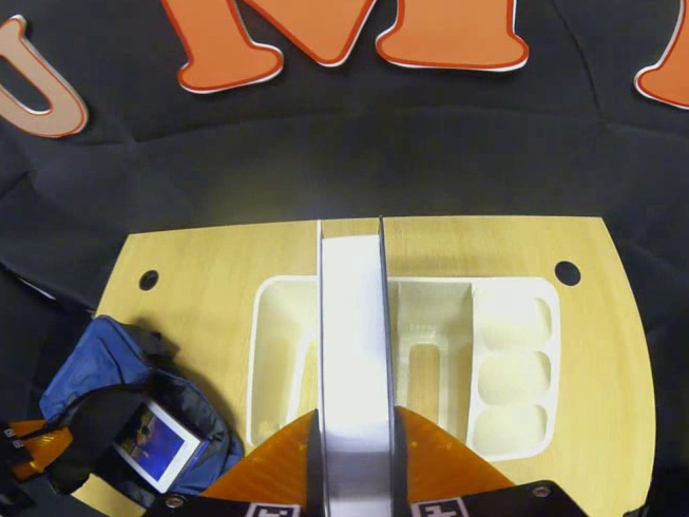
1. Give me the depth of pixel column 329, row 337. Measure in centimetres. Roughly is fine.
15 cm
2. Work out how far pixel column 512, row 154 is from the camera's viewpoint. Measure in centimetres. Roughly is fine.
42 cm
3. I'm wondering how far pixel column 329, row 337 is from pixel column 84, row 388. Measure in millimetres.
550 mm
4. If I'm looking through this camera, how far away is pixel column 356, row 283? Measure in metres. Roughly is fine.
0.16 m
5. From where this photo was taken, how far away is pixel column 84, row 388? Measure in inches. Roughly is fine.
16 in
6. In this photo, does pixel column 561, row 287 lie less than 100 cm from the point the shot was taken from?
yes
